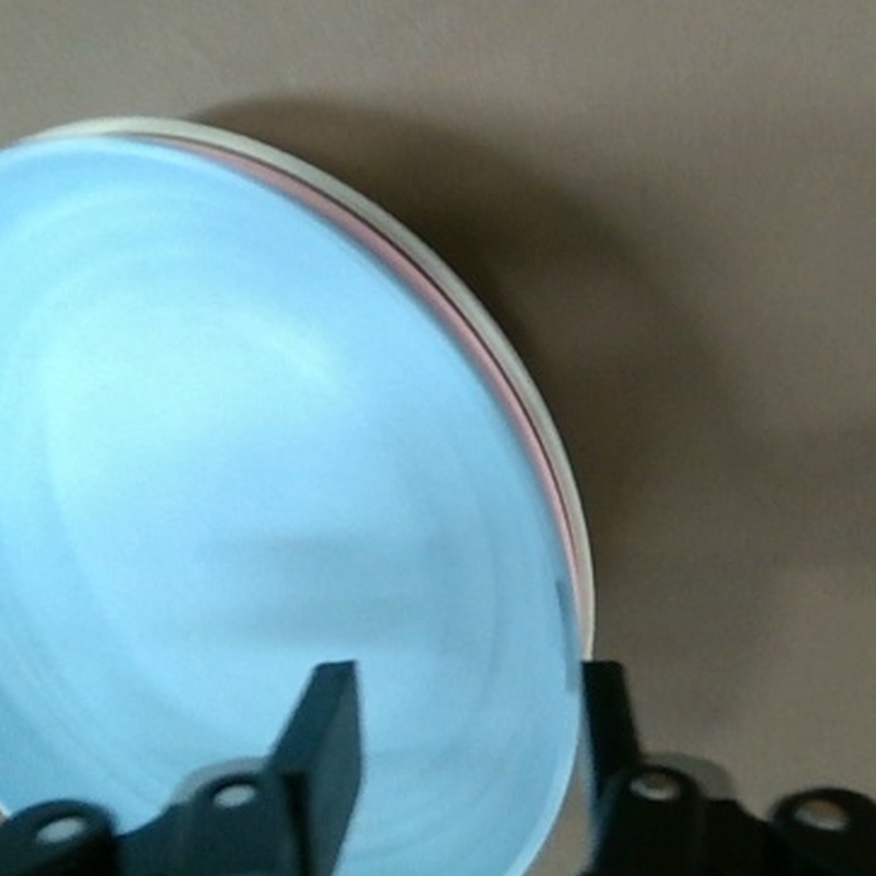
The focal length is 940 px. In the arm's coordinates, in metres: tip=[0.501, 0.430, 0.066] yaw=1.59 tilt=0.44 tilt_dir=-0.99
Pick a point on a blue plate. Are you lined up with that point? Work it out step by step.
Blue plate: pixel (187, 439)
Going straight down, the gripper lands at: (532, 613)
Offset right in the picture ≈ -0.080 m
Offset up in the picture ≈ 0.028 m
Picture right, in the arm's axes = (cos(yaw), sin(yaw)) = (cos(1.59), sin(1.59)) = (-0.019, 1.000)
Picture up, in the arm's axes = (-sin(yaw), cos(yaw)) = (-1.000, -0.019)
Move = offset right * picture right + offset up * picture up = -0.080 * (-0.019, 1.000) + 0.028 * (-1.000, -0.019) = (-0.026, -0.081) m
New position = tip + move = (0.501, 0.430) + (-0.026, -0.081) = (0.475, 0.349) m
Length of the move = sqrt((-0.026)^2 + (-0.081)^2) = 0.085 m
Lined up (within 0.02 m)? 0.085 >= 0.02, so no
